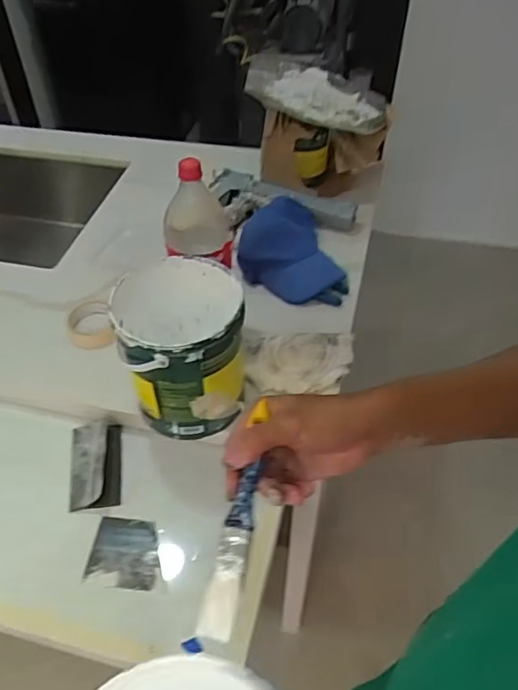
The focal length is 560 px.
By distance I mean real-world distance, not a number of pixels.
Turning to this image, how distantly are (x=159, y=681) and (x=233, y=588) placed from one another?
2.96 inches

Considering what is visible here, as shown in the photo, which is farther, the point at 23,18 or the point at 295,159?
the point at 23,18

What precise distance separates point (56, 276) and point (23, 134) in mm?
548

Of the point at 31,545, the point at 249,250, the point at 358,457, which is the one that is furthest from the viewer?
the point at 249,250

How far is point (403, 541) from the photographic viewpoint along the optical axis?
152.8 cm

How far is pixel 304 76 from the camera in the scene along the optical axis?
1.226m

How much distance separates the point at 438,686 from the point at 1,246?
161.8 cm

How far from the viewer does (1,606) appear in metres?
0.676

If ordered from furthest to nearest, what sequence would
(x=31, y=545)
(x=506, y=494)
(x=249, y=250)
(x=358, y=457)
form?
1. (x=506, y=494)
2. (x=249, y=250)
3. (x=31, y=545)
4. (x=358, y=457)

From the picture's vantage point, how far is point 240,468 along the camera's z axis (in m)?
0.423

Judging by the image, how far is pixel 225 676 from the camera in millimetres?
353

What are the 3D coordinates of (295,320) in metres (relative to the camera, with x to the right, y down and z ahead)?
(0.062, -0.041, 0.986)

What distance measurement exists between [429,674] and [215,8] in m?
2.363

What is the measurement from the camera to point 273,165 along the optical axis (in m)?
1.240

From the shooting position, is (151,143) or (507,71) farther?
(507,71)

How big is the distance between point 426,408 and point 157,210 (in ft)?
2.953

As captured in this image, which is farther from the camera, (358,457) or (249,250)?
(249,250)

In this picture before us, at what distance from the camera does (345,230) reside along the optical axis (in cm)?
118.7

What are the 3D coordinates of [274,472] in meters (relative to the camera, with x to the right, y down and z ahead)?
(0.013, 0.108, 0.470)

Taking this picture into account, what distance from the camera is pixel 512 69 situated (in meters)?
1.588

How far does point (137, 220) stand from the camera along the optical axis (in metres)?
1.208

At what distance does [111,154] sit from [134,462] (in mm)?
848

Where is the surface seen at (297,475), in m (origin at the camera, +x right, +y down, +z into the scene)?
(0.033, 0.111, 0.476)
